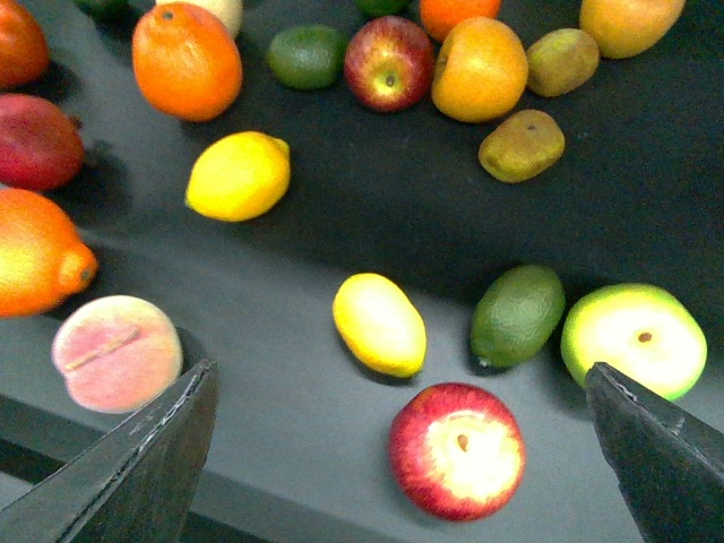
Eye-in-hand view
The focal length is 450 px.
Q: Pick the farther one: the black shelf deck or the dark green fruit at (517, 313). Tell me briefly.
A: It would be the black shelf deck.
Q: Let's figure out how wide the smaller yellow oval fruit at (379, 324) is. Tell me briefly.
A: 57mm or so.
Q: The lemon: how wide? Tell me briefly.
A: I'd estimate 74mm.
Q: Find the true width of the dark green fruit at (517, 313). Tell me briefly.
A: It's about 54mm across.
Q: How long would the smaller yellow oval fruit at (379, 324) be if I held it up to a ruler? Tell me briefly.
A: It comes to about 86mm.
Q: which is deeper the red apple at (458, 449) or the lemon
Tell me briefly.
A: The farther one is the lemon.
